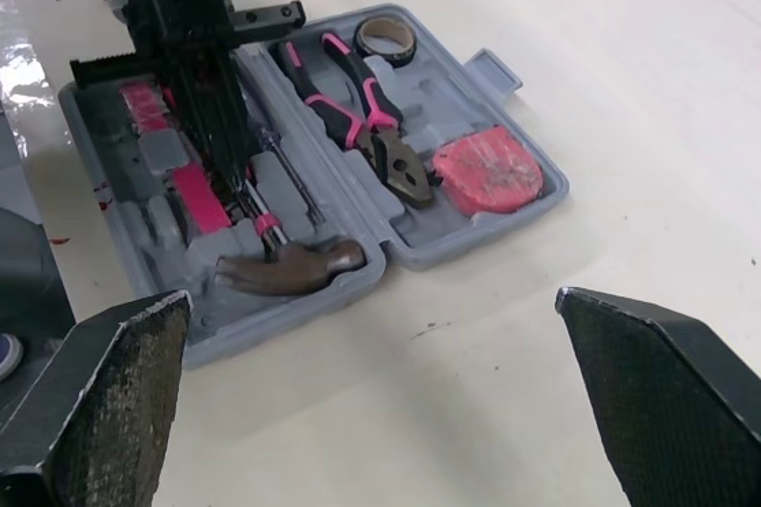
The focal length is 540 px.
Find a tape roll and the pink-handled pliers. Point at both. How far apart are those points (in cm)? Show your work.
Tape roll: pixel (385, 36), depth ≈ 37.1 cm
Pink-handled pliers: pixel (381, 111), depth ≈ 32.3 cm
Difference across the image ≈ 6.9 cm
Depth difference = 37.1 - 32.3 = 4.8 cm
Total distance = √(difference across the image² + depth difference²) = √(6.9² + 4.8²) = 8.4 cm
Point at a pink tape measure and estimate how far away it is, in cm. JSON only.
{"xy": [485, 172], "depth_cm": 30.6}
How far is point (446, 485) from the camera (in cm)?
23.8
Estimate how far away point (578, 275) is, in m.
0.299
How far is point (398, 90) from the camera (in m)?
0.340
